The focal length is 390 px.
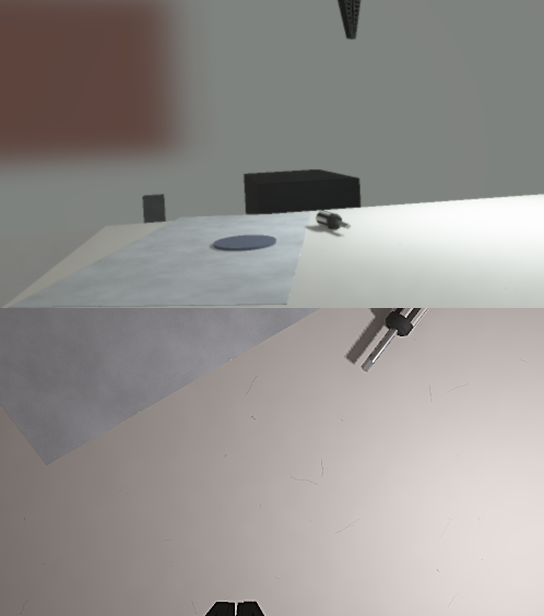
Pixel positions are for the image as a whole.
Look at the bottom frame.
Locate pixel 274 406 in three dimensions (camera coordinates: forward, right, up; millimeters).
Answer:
(384, 3, 54)

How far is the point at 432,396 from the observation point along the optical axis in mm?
392

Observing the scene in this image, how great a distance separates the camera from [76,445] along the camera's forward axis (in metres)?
0.381

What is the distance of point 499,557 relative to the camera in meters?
0.441

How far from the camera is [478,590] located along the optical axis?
450mm

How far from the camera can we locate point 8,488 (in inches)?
15.24

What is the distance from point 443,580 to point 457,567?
2.2cm

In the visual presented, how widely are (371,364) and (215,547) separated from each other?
0.797 ft

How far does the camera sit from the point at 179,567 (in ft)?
1.373

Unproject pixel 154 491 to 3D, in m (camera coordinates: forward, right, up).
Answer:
(0.397, -0.118, -0.031)

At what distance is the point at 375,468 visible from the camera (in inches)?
15.98

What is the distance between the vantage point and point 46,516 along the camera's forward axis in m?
0.396
